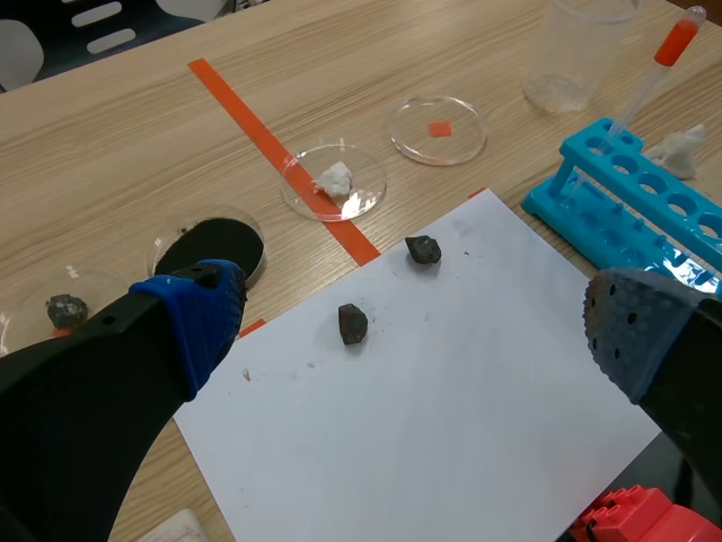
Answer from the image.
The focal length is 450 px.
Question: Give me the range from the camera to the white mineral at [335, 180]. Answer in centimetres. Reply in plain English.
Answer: Seen from the camera, the white mineral at [335, 180] lies at a depth of 36.9 centimetres.

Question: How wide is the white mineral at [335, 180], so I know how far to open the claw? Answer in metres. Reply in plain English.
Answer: The real-world width of the white mineral at [335, 180] is close to 0.027 metres.

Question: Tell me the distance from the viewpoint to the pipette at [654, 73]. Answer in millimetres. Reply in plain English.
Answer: From where the picture was taken, the pipette at [654, 73] is about 264 millimetres away.

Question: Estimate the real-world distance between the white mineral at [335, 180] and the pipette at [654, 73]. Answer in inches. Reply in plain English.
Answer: A string stretched from the white mineral at [335, 180] to the pipette at [654, 73] would measure 9.0 inches.

